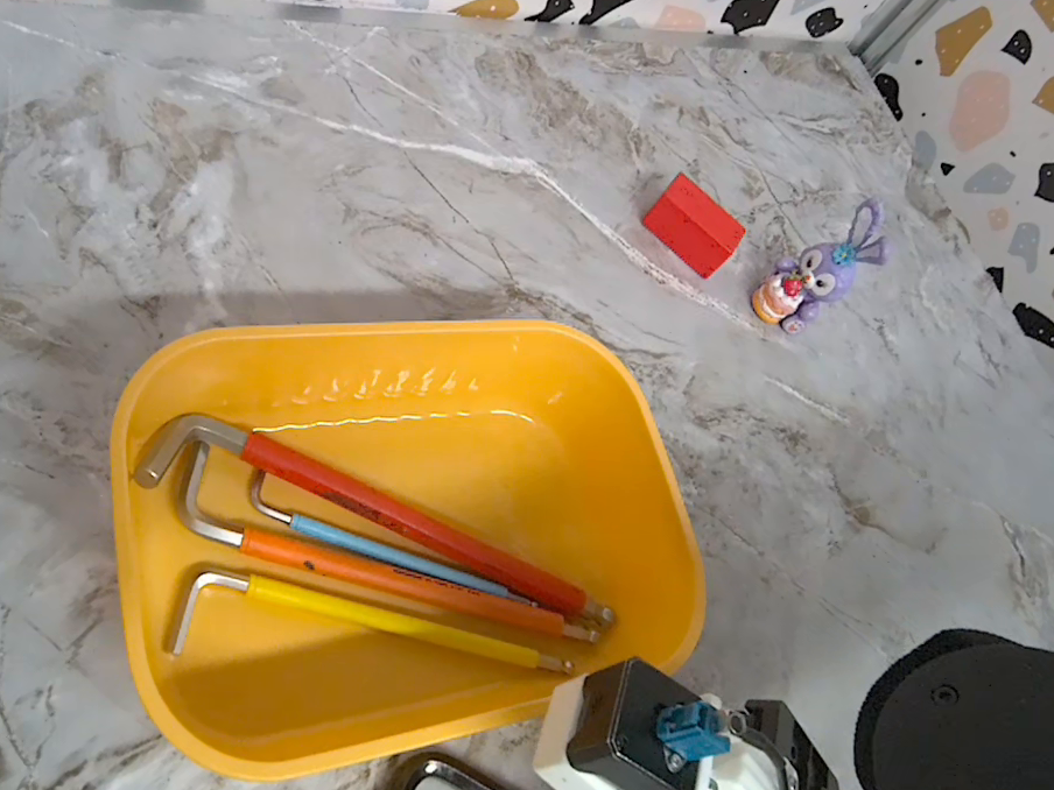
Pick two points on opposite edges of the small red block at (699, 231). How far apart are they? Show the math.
Real span: about 5.7 cm
Opposite edges: (661, 197), (730, 258)
Span in the image = sqrt((730 - 661)^2 + (258 - 197)^2) = 92 px
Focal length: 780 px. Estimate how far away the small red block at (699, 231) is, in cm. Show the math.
Distance = focal length * real span / span in the image = 780 * 5.7 / 92 = 48.3 cm
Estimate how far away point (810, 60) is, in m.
0.681
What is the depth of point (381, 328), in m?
0.344
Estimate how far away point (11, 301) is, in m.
0.358
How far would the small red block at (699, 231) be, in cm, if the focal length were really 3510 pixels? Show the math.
Distance = focal length * real span / span in the image = 3510 * 5.7 / 92 = 217.5 cm
